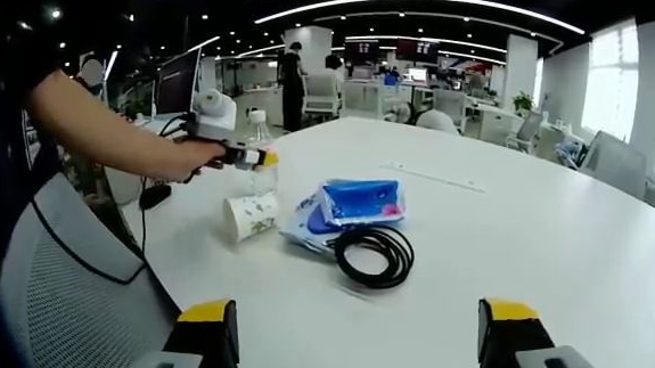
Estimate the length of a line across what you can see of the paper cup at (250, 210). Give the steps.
Real size ≈ 5.9 cm
Endpoints: (249, 196), (254, 234)
Size in pixels = √((254 - 249)² + (234 - 196)²) = 38 px
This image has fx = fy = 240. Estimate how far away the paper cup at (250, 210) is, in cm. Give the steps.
Depth = focal length × real size / size in pixels = 240 × 5.9 / 38 = 37.3 cm
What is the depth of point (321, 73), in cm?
270.4
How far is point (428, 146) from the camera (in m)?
0.864
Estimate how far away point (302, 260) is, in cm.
33.2
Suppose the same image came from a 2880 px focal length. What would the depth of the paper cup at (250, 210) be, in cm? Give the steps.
Depth = focal length × real size / size in pixels = 2880 × 5.9 / 38 = 447.2 cm
